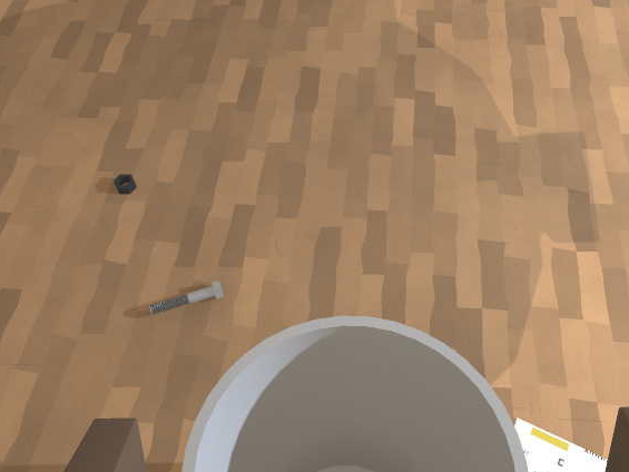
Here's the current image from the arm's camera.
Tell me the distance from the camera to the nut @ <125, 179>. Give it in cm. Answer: 32.5
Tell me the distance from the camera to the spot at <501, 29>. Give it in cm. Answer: 38.9
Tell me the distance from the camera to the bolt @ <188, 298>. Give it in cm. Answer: 28.0
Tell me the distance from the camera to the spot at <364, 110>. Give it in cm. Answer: 35.2
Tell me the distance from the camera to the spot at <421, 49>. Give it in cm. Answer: 38.0
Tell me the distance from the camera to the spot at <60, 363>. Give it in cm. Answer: 27.1
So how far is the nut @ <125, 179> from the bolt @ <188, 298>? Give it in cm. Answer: 8.5
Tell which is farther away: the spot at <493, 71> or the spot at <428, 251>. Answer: spot at <493, 71>
